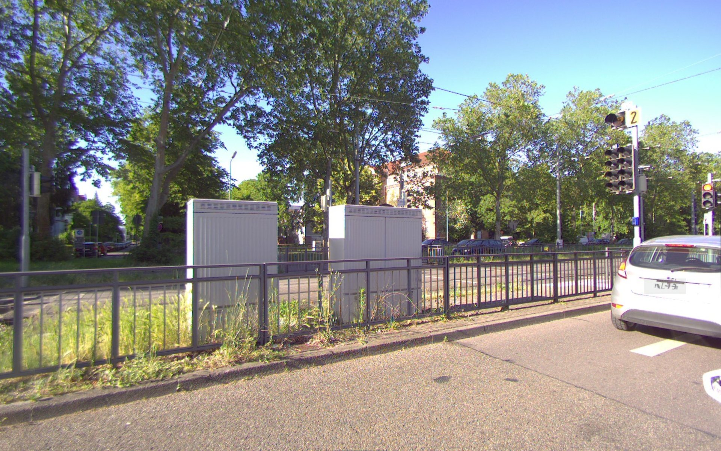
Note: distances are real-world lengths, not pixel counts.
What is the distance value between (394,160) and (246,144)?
38.6 ft

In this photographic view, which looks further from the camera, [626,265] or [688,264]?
[688,264]

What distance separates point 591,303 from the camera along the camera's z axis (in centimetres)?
700

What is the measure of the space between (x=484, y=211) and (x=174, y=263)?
62035mm

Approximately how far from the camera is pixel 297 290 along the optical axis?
353 inches

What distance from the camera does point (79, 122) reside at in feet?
66.4

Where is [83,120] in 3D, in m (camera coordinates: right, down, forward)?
(-15.17, -5.63, 20.04)

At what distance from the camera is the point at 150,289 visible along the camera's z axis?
9200 millimetres

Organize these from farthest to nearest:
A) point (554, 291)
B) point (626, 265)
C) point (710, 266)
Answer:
point (554, 291) → point (626, 265) → point (710, 266)

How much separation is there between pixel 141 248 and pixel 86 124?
849cm

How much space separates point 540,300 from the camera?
692 cm

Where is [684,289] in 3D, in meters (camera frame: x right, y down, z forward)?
(4.12, 0.76, 4.74)

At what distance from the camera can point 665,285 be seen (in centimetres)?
495

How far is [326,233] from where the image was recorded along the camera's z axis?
5509mm

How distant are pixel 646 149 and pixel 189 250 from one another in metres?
65.9

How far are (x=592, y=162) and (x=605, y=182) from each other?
37.0 meters

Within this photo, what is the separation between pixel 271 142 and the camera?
1990 centimetres

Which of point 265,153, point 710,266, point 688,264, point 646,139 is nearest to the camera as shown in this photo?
point 710,266

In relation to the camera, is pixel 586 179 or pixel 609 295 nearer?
pixel 609 295

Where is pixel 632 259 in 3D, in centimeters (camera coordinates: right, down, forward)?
(389, 43, 533)

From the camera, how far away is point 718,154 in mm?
65385

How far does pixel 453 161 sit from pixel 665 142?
37163 millimetres

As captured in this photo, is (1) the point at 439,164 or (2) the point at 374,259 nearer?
(2) the point at 374,259
